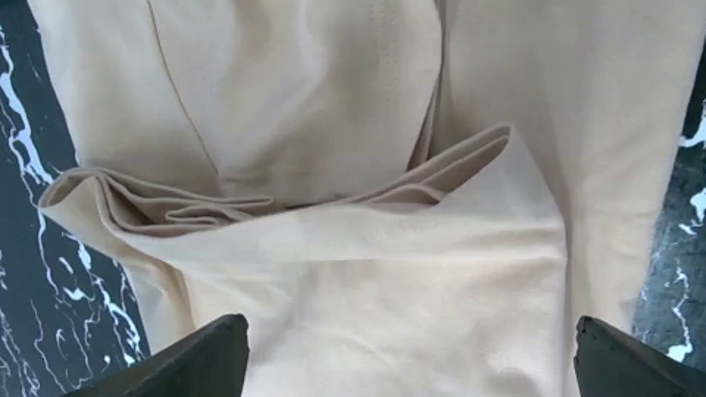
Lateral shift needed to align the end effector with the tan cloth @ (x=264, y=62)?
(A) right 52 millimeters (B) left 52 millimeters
(B) left 52 millimeters
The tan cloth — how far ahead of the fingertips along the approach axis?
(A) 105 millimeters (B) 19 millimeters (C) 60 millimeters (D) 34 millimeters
(A) 105 millimeters
